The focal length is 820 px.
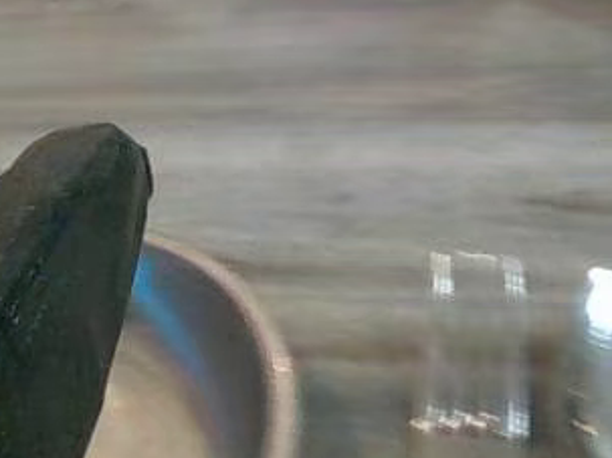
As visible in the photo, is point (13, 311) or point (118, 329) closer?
point (13, 311)

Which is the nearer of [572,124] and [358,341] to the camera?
[358,341]

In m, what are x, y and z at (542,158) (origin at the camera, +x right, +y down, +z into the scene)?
(0.088, -0.027, 0.303)

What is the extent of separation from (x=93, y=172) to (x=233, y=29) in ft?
1.248

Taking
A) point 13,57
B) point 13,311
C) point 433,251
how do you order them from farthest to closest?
point 13,57 → point 433,251 → point 13,311

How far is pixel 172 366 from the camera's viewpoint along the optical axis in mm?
197

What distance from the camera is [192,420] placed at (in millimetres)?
187

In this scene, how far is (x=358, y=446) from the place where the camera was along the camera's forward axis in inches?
7.80

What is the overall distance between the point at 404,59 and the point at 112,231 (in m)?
0.321

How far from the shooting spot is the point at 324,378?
0.711 ft

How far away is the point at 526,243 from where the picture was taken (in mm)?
258

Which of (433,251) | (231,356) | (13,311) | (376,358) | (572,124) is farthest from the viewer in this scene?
(572,124)

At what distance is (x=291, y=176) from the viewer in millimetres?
308

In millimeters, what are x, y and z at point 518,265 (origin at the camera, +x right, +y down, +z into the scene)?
(64, 10, 249)

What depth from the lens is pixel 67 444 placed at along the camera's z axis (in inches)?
3.00

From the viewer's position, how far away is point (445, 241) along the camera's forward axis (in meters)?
0.263

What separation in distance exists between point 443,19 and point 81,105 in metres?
0.195

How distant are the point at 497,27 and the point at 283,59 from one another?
113 mm

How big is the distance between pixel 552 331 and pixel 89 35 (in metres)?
0.341

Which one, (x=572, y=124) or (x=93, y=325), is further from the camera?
(x=572, y=124)

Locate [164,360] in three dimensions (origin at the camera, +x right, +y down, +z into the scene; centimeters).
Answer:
(-3.3, 3.0, 20.0)

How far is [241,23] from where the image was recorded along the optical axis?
0.458 metres
